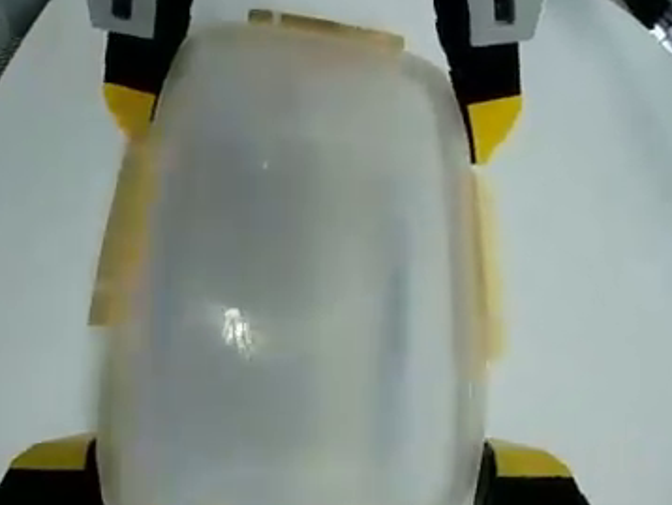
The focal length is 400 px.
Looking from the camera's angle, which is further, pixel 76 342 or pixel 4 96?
pixel 4 96

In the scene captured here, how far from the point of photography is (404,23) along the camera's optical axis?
0.256 metres

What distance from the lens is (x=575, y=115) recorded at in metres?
0.286

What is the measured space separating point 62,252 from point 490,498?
0.620ft

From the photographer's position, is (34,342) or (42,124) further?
(42,124)

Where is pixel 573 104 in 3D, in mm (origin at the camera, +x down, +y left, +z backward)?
(-131, -215, -291)

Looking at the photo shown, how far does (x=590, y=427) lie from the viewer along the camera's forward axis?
0.656 ft

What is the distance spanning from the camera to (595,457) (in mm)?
195

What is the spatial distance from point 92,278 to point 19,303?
4.0 cm

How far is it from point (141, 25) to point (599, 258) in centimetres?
29.5

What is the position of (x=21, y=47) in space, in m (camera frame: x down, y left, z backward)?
(-0.142, 0.201, -0.176)

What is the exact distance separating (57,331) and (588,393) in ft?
0.977

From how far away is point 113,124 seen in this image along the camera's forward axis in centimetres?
17.7

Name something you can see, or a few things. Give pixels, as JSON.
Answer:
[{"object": "table", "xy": [642, 338]}]

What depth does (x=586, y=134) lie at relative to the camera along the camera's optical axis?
0.927 feet

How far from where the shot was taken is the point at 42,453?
0.230 ft

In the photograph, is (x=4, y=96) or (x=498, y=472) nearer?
(x=498, y=472)

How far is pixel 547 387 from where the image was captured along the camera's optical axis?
7.78 inches
